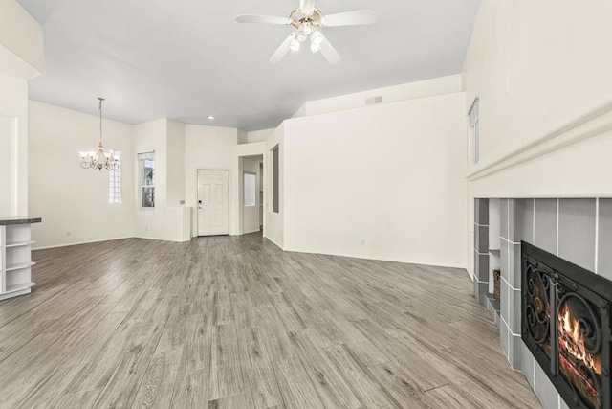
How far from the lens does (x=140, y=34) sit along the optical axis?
349cm

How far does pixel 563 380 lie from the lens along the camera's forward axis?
1262mm

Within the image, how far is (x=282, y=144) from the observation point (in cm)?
611

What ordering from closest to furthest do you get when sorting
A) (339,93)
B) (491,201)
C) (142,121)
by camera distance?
(491,201), (339,93), (142,121)

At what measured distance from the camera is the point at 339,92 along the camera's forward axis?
18.2 feet

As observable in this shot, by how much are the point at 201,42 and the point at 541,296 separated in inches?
178

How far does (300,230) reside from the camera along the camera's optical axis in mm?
5723

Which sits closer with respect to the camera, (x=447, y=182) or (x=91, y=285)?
(x=91, y=285)

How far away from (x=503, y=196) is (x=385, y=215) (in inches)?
125

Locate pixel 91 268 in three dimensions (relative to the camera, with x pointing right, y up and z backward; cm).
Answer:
(-359, -107, -442)

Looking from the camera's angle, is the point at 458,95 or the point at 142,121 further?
the point at 142,121

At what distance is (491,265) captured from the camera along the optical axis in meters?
2.78

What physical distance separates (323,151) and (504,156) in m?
4.10

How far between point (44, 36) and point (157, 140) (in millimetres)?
3978

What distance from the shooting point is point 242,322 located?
8.07 feet

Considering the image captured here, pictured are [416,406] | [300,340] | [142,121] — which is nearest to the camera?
[416,406]

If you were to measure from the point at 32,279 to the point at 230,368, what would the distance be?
4.02m

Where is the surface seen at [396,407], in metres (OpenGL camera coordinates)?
(0.50, -1.12, -1.45)

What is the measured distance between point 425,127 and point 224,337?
432 centimetres

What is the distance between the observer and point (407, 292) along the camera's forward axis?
324 centimetres

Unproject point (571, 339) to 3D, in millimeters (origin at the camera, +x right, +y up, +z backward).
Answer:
(1221, -621, -1215)

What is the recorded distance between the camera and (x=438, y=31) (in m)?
3.52

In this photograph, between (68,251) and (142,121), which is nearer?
(68,251)
